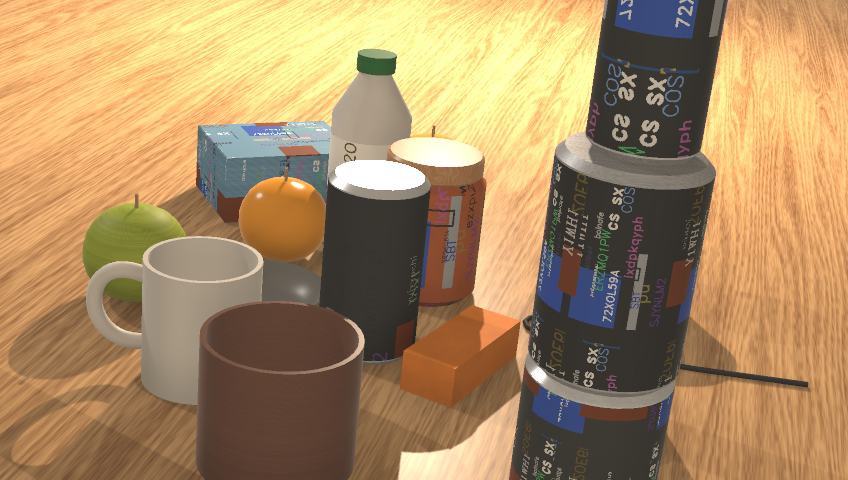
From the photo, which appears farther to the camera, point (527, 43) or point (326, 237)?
point (527, 43)

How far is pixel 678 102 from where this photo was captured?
1.869 feet

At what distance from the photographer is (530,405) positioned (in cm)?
63.5

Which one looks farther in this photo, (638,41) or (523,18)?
(523,18)

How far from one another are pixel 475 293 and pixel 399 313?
145 mm

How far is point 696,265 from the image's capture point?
603 mm

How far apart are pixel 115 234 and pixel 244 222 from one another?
0.12 metres

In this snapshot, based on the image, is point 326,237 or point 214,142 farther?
point 214,142

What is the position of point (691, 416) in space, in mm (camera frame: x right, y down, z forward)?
(170, 112, 832)

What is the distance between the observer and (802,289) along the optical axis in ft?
3.44

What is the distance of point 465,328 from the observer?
0.86m

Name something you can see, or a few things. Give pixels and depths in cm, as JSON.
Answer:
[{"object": "can", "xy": [618, 269], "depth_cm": 58.3}]

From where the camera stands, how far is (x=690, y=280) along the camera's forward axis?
60.1cm

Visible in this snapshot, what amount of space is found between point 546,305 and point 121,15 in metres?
1.22

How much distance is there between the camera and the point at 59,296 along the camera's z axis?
2.977ft

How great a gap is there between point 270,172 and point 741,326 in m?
0.39

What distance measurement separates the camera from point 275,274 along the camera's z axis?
3.097ft

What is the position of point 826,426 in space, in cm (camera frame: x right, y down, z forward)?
(25.8, 11.9, 83.7)
